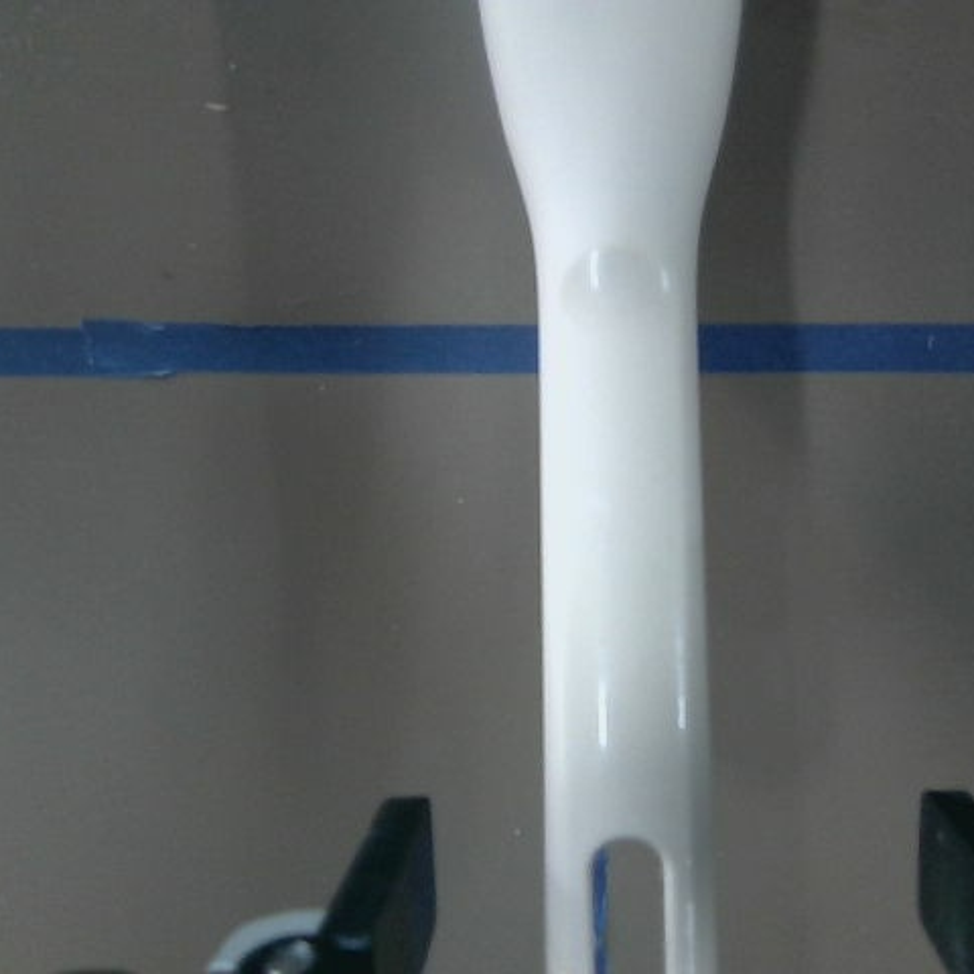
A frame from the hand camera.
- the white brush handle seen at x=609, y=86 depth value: 13.8 centimetres
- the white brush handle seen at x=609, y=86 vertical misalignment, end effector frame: up: 12.0 centimetres
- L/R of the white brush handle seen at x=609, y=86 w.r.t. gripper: left
